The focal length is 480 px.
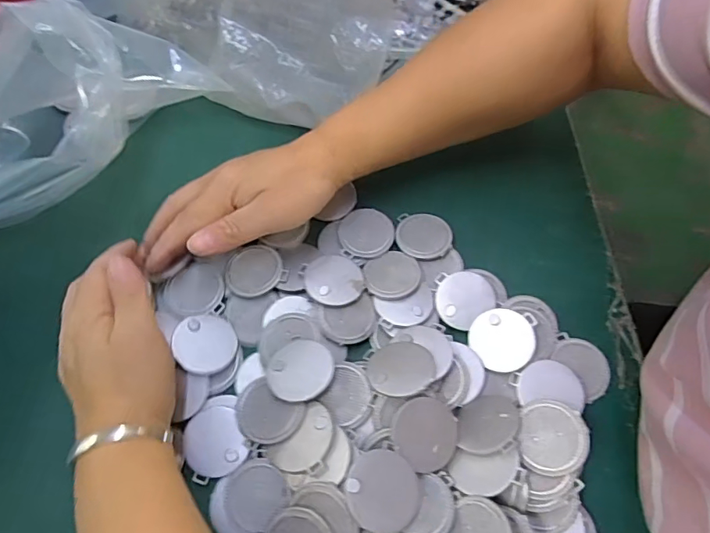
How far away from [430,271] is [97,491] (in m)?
0.234

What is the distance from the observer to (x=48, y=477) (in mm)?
294

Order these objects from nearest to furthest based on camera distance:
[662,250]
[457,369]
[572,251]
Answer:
[457,369], [572,251], [662,250]

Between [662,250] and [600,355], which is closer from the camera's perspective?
[600,355]

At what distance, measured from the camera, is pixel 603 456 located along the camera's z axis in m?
0.298

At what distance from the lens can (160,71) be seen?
34.0 centimetres

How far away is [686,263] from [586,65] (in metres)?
1.144

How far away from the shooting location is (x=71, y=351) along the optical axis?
10.27 inches

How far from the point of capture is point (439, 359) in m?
0.299

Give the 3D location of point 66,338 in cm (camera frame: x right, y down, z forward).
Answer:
(-16.0, 3.9, 26.6)

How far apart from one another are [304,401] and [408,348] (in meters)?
0.072

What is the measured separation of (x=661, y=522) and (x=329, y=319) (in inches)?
8.17

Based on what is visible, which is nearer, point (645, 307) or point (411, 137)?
point (411, 137)

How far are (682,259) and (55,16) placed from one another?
1357 mm

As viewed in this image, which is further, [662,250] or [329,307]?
[662,250]

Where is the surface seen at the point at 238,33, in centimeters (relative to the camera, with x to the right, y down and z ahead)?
(-9.2, -18.3, 38.0)

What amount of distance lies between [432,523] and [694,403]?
0.467 ft

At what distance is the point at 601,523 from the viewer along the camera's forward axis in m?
0.281

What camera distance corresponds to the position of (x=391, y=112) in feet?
1.007

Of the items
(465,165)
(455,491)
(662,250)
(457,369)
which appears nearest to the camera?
(455,491)

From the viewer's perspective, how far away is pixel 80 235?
364mm

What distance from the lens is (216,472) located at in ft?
0.950

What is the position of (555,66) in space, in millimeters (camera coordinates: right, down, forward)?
(120, -119, 286)
